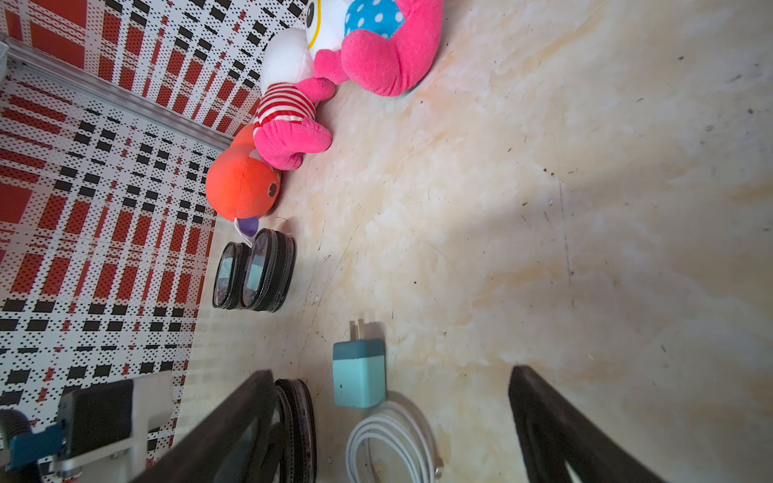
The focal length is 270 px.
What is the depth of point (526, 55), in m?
0.202
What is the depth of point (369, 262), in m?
0.268
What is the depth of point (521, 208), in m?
0.179
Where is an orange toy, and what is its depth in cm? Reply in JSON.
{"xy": [242, 182], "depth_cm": 37.9}
